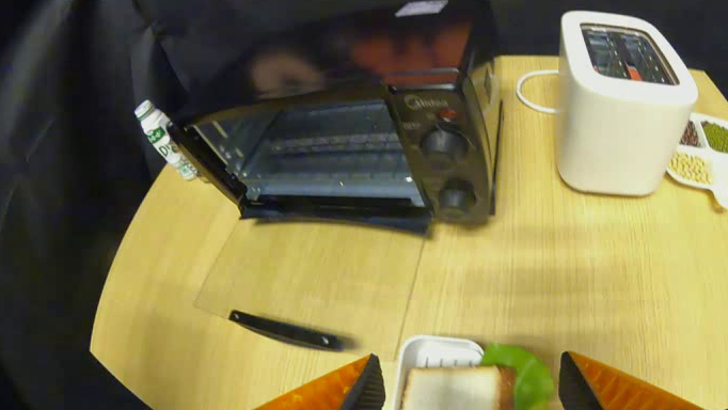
Less than 7 inches between the lens and the toaster oven at pixel (350, 142)?
Options: Yes | No
=> No
Say the depth of point (722, 190).
Options: 9.3 inches | 16.4 inches
=> 9.3 inches
Estimate the distance from the camera to point (269, 12).
Options: 45.6 inches | 79.8 inches | 26.1 inches
=> 26.1 inches
From where this photo was taken, how far away is point (430, 299)?
Options: 8.5 inches | 12.6 inches
=> 12.6 inches
